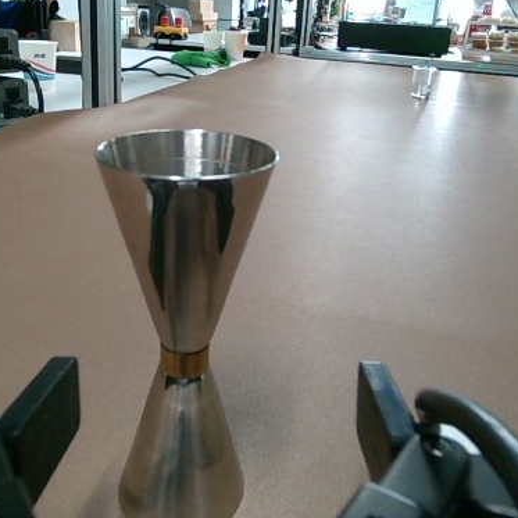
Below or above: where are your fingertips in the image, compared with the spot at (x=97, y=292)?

Below

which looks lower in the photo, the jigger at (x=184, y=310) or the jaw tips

The jaw tips

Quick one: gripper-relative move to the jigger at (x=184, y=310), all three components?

Left 0.8 centimeters, up 3.1 centimeters, back 1.5 centimeters

